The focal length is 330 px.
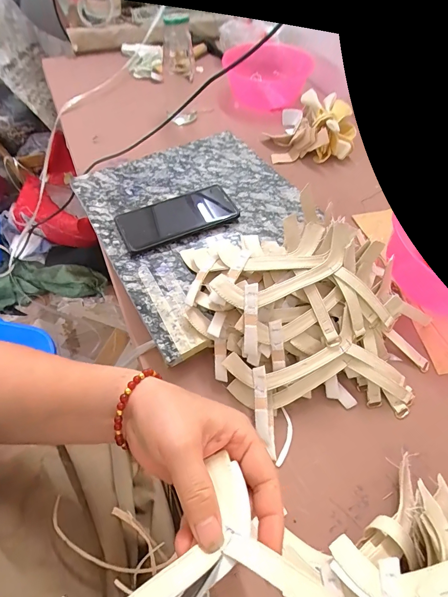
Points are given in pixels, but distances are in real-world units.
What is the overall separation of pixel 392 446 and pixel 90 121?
2.684 ft

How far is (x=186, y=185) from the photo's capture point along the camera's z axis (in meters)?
0.510

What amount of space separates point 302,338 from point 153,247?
0.222m

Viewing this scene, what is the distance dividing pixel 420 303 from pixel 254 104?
563mm

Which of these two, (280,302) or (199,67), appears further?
(199,67)

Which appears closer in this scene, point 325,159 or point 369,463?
point 369,463

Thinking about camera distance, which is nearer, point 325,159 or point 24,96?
point 325,159

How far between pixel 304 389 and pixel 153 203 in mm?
328

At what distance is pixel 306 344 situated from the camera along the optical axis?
1.135ft

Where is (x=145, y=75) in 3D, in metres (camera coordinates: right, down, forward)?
(-0.180, -0.511, 0.751)

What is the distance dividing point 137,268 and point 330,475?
1.031 feet

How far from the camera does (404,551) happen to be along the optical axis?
0.252 meters

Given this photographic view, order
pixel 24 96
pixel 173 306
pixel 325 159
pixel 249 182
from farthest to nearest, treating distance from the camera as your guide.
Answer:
pixel 24 96, pixel 325 159, pixel 249 182, pixel 173 306

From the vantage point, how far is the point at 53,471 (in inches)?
13.71

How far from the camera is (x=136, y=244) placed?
426 mm

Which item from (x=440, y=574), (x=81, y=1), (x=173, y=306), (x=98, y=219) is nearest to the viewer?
(x=440, y=574)

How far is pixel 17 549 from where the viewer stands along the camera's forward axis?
0.275 meters

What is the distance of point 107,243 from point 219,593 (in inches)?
15.34

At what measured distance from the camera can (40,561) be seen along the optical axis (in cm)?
27.4

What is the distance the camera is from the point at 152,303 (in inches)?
15.21

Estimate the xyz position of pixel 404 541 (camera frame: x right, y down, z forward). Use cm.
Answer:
(14.1, 19.0, 25.6)

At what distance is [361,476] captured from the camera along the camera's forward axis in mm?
324

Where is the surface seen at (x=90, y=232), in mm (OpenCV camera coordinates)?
(-400, -197, 984)
